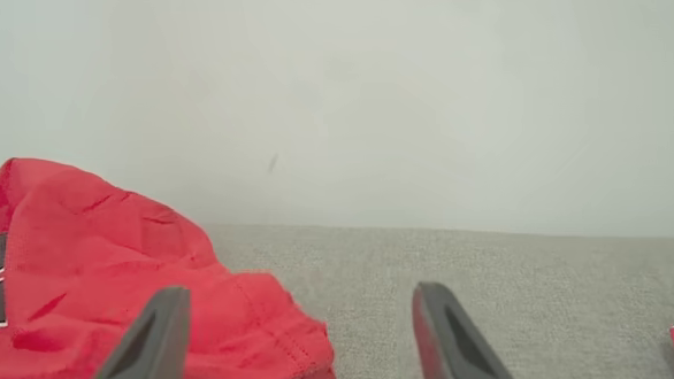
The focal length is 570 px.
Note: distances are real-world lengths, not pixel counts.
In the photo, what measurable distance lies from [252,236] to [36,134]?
0.306m

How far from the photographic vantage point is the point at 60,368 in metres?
0.203

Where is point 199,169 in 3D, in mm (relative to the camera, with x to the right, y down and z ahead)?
(-136, -20, 561)

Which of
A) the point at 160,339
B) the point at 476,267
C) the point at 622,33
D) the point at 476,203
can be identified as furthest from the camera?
the point at 476,203

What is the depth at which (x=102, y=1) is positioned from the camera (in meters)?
0.521

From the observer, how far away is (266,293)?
25.8 centimetres

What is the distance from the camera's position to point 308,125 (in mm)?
536

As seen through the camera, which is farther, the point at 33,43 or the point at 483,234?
the point at 33,43

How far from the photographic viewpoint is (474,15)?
0.493 metres

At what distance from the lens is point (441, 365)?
87mm

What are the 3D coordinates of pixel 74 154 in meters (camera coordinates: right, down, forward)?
(-0.264, -0.035, 0.570)

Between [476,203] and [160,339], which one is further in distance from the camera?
[476,203]

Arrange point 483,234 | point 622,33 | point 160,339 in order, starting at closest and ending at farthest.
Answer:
point 160,339 < point 483,234 < point 622,33

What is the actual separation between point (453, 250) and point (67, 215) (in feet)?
0.773

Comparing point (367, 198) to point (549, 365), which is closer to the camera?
point (549, 365)

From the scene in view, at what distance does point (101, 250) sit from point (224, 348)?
112 mm

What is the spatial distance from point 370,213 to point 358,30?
16.5cm

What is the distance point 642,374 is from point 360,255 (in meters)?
0.173

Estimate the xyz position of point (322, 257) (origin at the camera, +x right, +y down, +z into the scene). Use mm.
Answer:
(-9, 43, 354)

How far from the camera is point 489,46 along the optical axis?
49.8 centimetres

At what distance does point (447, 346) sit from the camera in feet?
0.294

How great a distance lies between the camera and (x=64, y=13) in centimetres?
52.8

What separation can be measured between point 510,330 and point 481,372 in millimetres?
203
